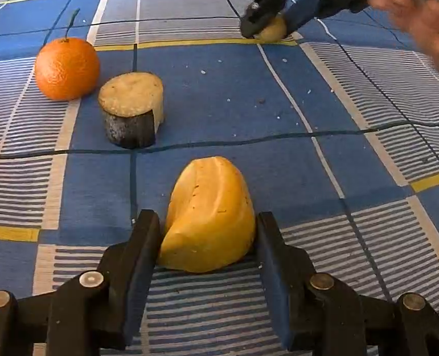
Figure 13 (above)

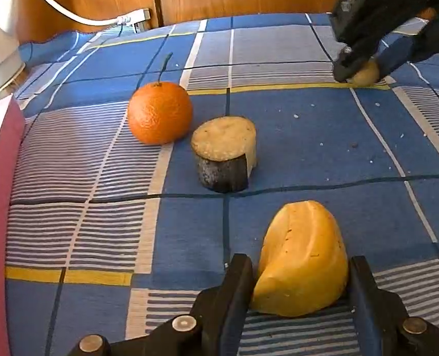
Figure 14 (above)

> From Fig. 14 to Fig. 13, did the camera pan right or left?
right
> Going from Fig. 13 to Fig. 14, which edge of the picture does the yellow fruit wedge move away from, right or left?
left
